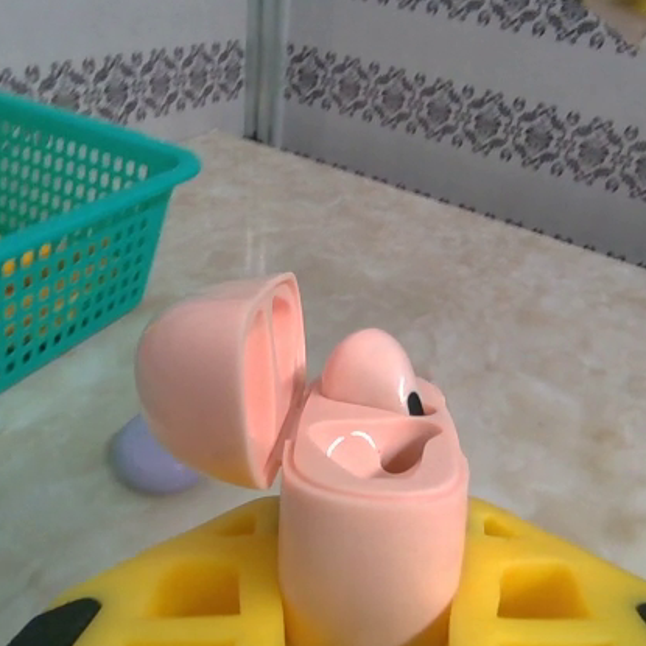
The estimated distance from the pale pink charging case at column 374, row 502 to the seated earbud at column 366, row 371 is 0.03 m.
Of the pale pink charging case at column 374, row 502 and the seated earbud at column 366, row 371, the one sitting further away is the seated earbud.
